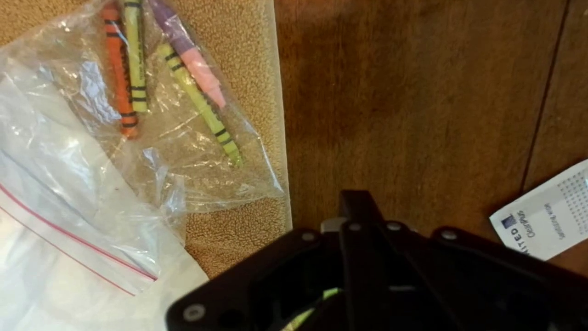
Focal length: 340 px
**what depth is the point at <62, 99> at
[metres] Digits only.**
0.179

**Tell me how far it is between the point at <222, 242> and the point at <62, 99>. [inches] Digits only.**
5.1

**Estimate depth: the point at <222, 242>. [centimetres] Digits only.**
24.1

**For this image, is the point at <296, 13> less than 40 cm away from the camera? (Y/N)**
Y.

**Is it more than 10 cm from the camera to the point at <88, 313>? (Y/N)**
Y.

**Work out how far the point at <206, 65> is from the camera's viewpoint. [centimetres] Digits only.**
19.2

